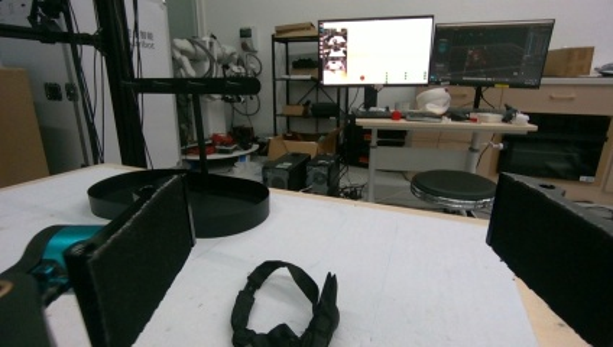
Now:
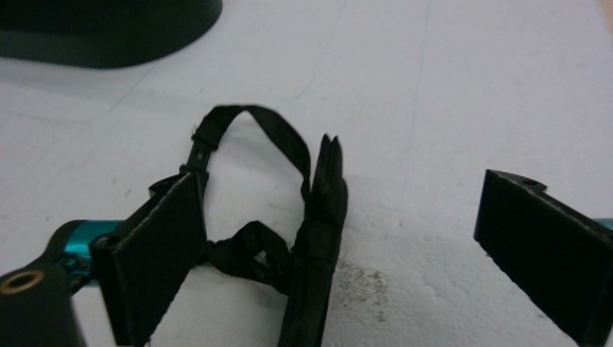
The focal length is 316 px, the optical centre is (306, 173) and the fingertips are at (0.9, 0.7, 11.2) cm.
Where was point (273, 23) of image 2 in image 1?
[301, 225]
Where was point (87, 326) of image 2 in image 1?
out of view
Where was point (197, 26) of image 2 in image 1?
[253, 221]
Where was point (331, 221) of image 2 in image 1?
[329, 317]
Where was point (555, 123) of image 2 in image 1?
[469, 296]
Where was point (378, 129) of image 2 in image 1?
[360, 288]
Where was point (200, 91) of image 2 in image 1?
[251, 256]
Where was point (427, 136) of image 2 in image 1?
[390, 295]
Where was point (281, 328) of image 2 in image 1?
out of view
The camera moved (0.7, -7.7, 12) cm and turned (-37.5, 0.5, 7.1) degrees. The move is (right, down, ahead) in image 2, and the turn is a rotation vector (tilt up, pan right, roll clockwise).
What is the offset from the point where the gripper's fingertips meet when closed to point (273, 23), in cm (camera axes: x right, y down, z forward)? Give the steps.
Match in image 1: (301, 225)
Lens distortion: small, but the shift is too small to rely on once the turn is undone
Depth by eye ≈ 26.7 cm
Right of the camera = (x - centre x) × depth / focal length = (273 - 306) × 26.7 / 316 = -2.8 cm
Down from the camera = (y - centre y) × depth / focal length = (23 - 173) × 26.7 / 316 = -12.7 cm
Offset = (right, down, depth) - fingertips = (-2.8, -12.7, 26.7) - (0.9, 0.7, 11.2) = (-3.7, -13.4, 15.5) cm
Would the fingertips close on that exact spot? no
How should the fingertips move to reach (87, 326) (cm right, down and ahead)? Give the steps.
Match in image 1: out of view, so can't triangulate
Depth by eye ≈ 13.5 cm
Right of the camera ≈ -9.5 cm
Down from the camera ≈ 6.6 cm
Offset = (right, down, depth) - fingertips = (-9.5, 6.6, 13.5) - (0.9, 0.7, 11.2) = (-10.4, 5.9, 2.3) cm
Would the fingertips close on that exact spot? no
